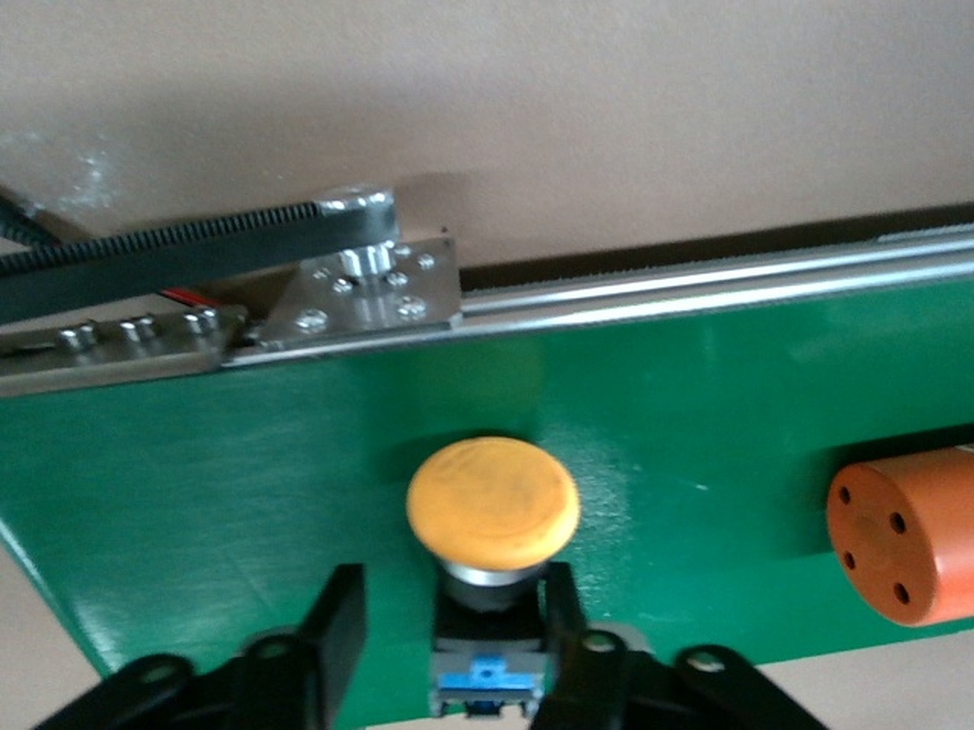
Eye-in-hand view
closest to fingertips? the yellow-orange button at pixel (x=492, y=502) / the orange cylinder at pixel (x=901, y=513)
A: the yellow-orange button
B: the orange cylinder
A: the yellow-orange button
